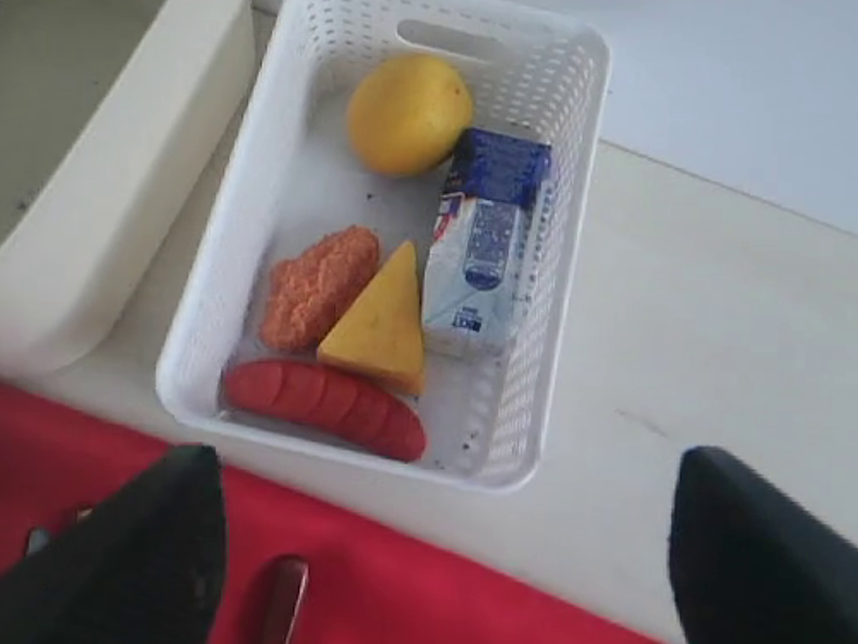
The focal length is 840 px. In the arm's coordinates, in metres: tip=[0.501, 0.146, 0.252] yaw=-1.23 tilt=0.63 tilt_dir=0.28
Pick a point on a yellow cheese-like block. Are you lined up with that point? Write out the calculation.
Yellow cheese-like block: at (374, 339)
Spot straight below the gripper: (405, 507)
Error right in the picture ~ -0.017 m
Error up in the picture ~ 0.072 m
Picture right, in the arm's axes = (cos(yaw), sin(yaw)) = (cos(-1.23), sin(-1.23)) = (0.334, -0.942)
Picture up, in the arm's axes = (-sin(yaw), cos(yaw)) = (0.942, 0.334)
Move = error right * picture right + error up * picture up = -0.017 * (0.334, -0.942) + 0.072 * (0.942, 0.334) = (0.062, 0.040) m
Target = tip + move = (0.501, 0.146) + (0.062, 0.040) = (0.563, 0.186) m
Distance to move = sqrt(0.062**2 + 0.040**2) = 0.074 m
Lined up (within 0.02 m)? 0.074 >= 0.02, so no
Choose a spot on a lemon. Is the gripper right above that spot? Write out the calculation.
Lemon: at (408, 112)
Spot straight below the gripper: (405, 507)
Error right in the picture ~ -0.005 m
Error up in the picture ~ 0.178 m
Picture right, in the arm's axes = (cos(yaw), sin(yaw)) = (cos(-1.23), sin(-1.23)) = (0.334, -0.942)
Picture up, in the arm's axes = (-sin(yaw), cos(yaw)) = (0.942, 0.334)
Move = error right * picture right + error up * picture up = -0.005 * (0.334, -0.942) + 0.178 * (0.942, 0.334) = (0.166, 0.064) m
Target = tip + move = (0.501, 0.146) + (0.166, 0.064) = (0.667, 0.210) m
Distance to move = sqrt(0.166**2 + 0.064**2) = 0.178 m
Lined up (within 0.02 m)? 0.178 >= 0.02, so no
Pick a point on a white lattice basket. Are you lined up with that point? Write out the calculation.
White lattice basket: at (535, 65)
Spot straight below the gripper: (405, 507)
Error right in the picture ~ 0.056 m
Error up in the picture ~ 0.205 m
Picture right, in the arm's axes = (cos(yaw), sin(yaw)) = (cos(-1.23), sin(-1.23)) = (0.334, -0.942)
Picture up, in the arm's axes = (-sin(yaw), cos(yaw)) = (0.942, 0.334)
Move = error right * picture right + error up * picture up = 0.056 * (0.334, -0.942) + 0.205 * (0.942, 0.334) = (0.212, 0.016) m
Target = tip + move = (0.501, 0.146) + (0.212, 0.016) = (0.713, 0.162) m
Distance to move = sqrt(0.212**2 + 0.016**2) = 0.213 m
Lined up (within 0.02 m)? 0.213 >= 0.02, so no
